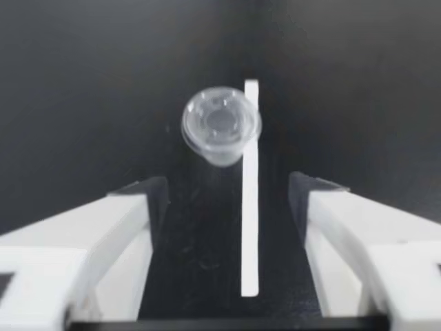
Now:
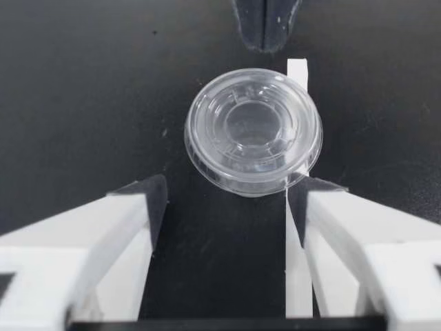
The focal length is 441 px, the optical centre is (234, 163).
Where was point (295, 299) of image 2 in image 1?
[248, 219]
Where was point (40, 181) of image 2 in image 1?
[93, 156]
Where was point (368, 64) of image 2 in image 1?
[296, 82]
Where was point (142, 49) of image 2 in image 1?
[153, 75]
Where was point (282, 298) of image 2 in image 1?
[240, 219]
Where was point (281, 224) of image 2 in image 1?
[240, 178]
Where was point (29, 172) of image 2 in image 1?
[85, 151]
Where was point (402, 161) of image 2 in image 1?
[314, 141]
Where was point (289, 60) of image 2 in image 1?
[245, 80]
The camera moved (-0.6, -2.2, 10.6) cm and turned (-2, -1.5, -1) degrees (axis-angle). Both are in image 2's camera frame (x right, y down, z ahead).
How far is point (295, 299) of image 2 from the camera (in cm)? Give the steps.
Match in image 1: (248, 219)
Lens distortion: small
With the camera's turn undone = (248, 219) rotated by (2, 1.5, 1) degrees = (259, 204)
Parallax in y = 204 - 299 = -95 px
Pixels from centre = 204 - 163 = 41 px
Depth = (focal length × move down - pixels from centre × move ahead) / parallax = (441 × (-2.2) - 41 × 10.6) / (-95) = (-970.2 - 434.6) / (-95) = -1404.8 / (-95) = 14.8 cm
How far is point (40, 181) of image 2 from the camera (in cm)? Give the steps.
Match in image 1: (93, 156)
Lens distortion: small
With the camera's turn undone = (93, 156) rotated by (2, 1.5, 1) degrees = (106, 138)
Parallax in x = 106 - 40 = 66 px
Pixels from centre = 106 - 234 = -128 px
Depth = (focal length × move right - pixels from centre × move ahead) / parallax = (441 × (-0.6) - (-128) × 10.6) / 66 = (-264.6 - (-1356.8)) / 66 = 1092.2 / 66 = 16.5 cm
